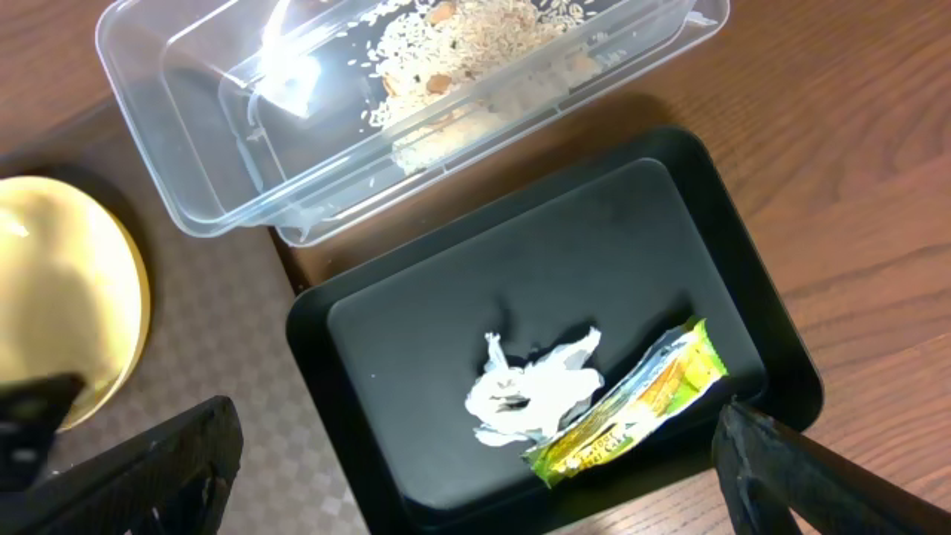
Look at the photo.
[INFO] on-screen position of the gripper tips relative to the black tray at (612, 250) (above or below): below
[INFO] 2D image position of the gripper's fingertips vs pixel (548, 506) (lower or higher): higher
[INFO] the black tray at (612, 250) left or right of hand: right
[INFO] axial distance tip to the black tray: 213 mm
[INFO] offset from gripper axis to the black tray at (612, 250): right 89 mm and down 48 mm
